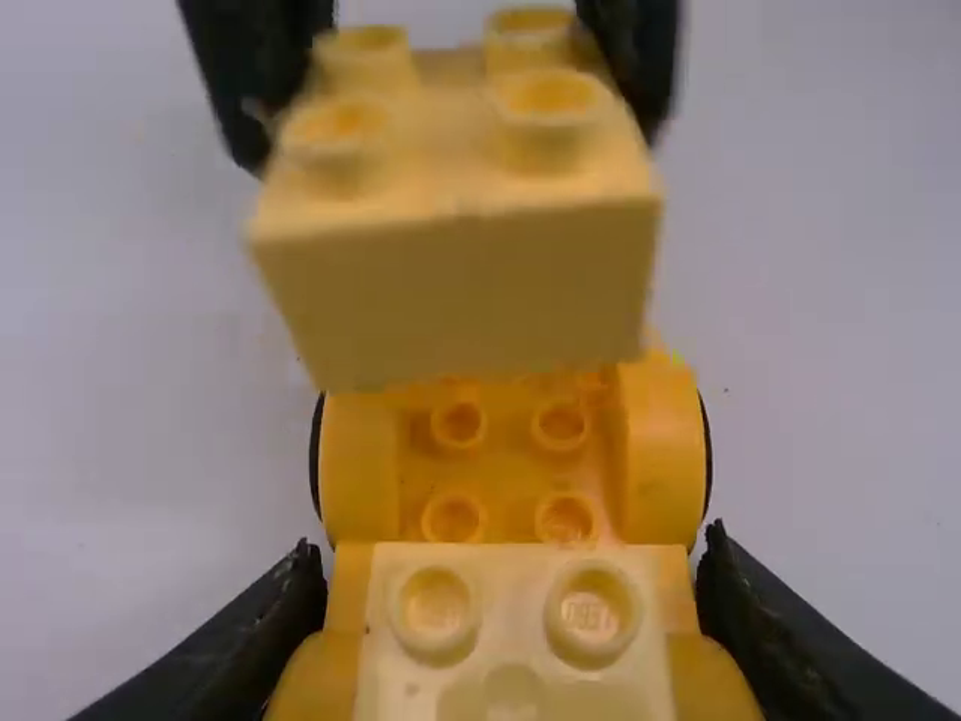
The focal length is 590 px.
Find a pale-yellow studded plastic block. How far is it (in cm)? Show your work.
Location: (458, 214)
Opposite edges: (253, 217), (655, 178)
Size in the image = √((655 − 253)² + (217 − 178)²) = 404 px
Real size ≈ 3.2 cm
Depth = focal length × real size ÷ size in the image = 590 × 3.2 ÷ 404 = 4.7 cm
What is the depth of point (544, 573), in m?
0.07
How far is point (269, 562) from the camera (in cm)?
10.5
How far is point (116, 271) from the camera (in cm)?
14.6
